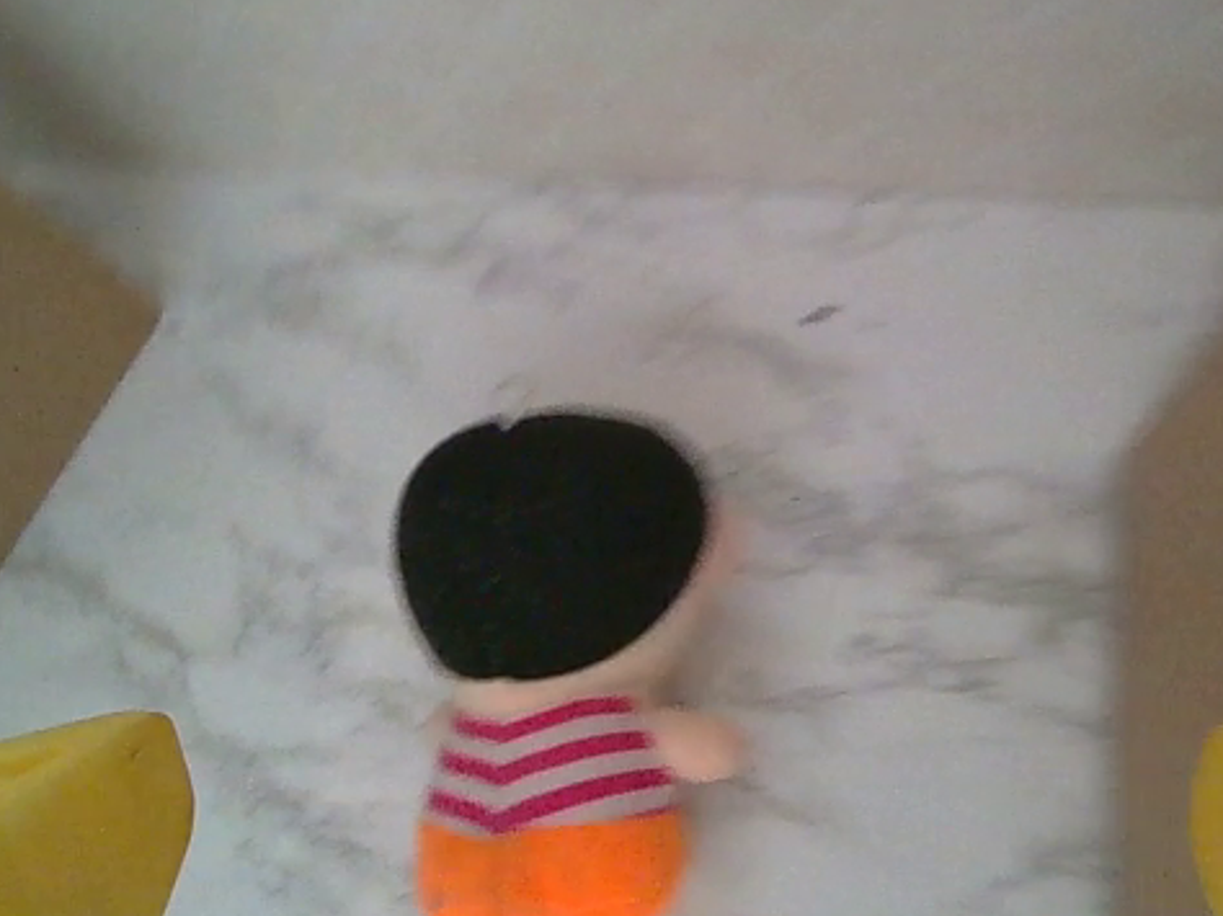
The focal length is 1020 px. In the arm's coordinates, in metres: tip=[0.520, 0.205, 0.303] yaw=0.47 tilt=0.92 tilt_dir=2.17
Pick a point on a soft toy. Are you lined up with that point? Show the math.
Soft toy: pixel (563, 540)
Going straight down, the gripper lands at: (826, 868)
Error right in the picture: about -0.071 m
Error up in the picture: about 0.088 m
Picture right, in the arm's axes = (cos(yaw), sin(yaw)) = (cos(0.47), sin(0.47)) = (0.892, 0.453)
Picture up, in the arm's axes = (-sin(yaw), cos(yaw)) = (-0.453, 0.892)
Move = error right * picture right + error up * picture up = -0.071 * (0.892, 0.453) + 0.088 * (-0.453, 0.892) = (-0.103, 0.046) m
New position = tip + move = (0.520, 0.205) + (-0.103, 0.046) = (0.417, 0.251) m
Length of the move = sqrt((-0.103)^2 + 0.046^2) = 0.113 m
Lined up (within 0.02 m)? 0.113 >= 0.02, so no
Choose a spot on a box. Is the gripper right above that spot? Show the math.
Box: pixel (1, 334)
Going straight down, the gripper lands at: (826, 868)
Error right in the picture: about -0.323 m
Error up in the picture: about 0.193 m
Picture right, in the arm's axes = (cos(yaw), sin(yaw)) = (cos(0.47), sin(0.47)) = (0.892, 0.453)
Picture up, in the arm's axes = (-sin(yaw), cos(yaw)) = (-0.453, 0.892)
Move = error right * picture right + error up * picture up = -0.323 * (0.892, 0.453) + 0.193 * (-0.453, 0.892) = (-0.376, 0.026) m
New position = tip + move = (0.520, 0.205) + (-0.376, 0.026) = (0.144, 0.231) m
Length of the move = sqrt((-0.376)^2 + 0.026^2) = 0.377 m
Lined up (within 0.02 m)? 0.377 >= 0.02, so no
